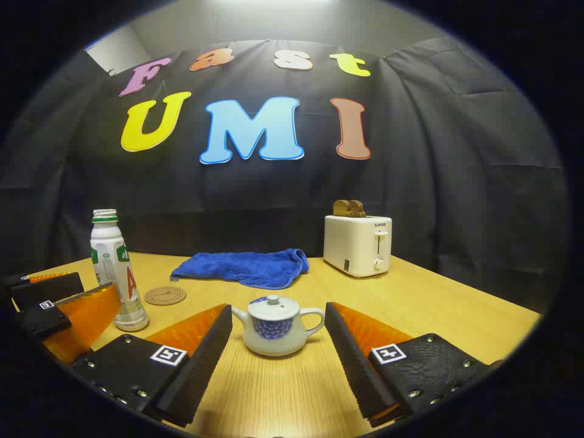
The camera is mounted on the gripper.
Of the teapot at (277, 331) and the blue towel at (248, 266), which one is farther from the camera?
the blue towel
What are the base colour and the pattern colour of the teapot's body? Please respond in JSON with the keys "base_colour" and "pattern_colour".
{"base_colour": "white", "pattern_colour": "blue"}
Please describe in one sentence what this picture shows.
A gripper is positioned before a teapot on a wooden table that also holds a bottle, a round coaster, a blue cloth and a toaster, with colourful letters mounted on a dark backdrop behind.
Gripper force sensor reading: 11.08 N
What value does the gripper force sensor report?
The gripper force sensor reports 11.08 N.
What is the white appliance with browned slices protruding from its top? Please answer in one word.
Toaster
